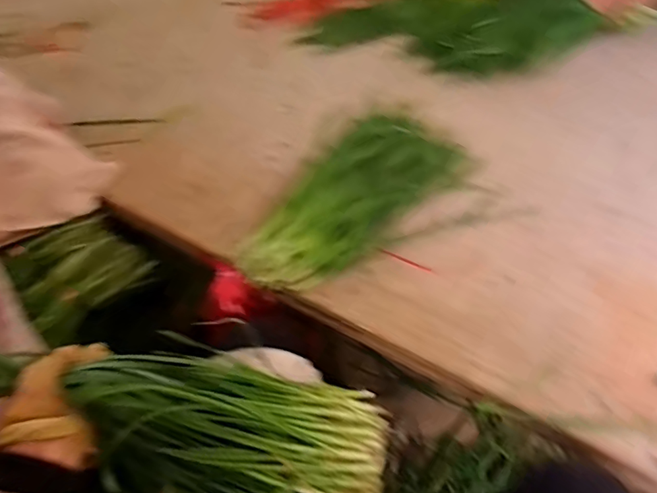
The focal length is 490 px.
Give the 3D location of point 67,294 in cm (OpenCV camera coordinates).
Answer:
(-36.5, 7.0, 76.5)

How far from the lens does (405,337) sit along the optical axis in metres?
0.545

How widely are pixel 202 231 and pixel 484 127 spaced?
47.3 cm

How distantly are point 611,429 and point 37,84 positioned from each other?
0.943m

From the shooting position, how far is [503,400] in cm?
47.3

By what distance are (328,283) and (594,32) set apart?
653 mm

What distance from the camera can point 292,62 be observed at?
3.246 feet

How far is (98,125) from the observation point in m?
0.847

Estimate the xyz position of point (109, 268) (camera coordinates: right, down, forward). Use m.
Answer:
(-0.321, 0.036, 0.797)

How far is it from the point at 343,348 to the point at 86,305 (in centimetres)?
42.4

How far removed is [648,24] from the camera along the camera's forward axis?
81.0 centimetres

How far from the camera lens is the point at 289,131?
843mm

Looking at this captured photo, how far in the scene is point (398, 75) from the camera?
2.943 ft

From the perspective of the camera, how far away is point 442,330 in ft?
1.784

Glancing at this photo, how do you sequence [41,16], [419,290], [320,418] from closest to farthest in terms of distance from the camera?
[320,418], [419,290], [41,16]

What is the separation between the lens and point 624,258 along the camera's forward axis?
55.0cm

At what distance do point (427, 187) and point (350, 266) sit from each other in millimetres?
167

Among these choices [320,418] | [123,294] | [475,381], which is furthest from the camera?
[123,294]

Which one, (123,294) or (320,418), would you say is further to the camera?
(123,294)

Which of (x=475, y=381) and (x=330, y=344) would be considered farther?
(x=330, y=344)

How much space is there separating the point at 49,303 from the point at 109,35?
614 mm

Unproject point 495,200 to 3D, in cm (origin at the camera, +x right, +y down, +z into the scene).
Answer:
(23.0, -6.2, 64.9)
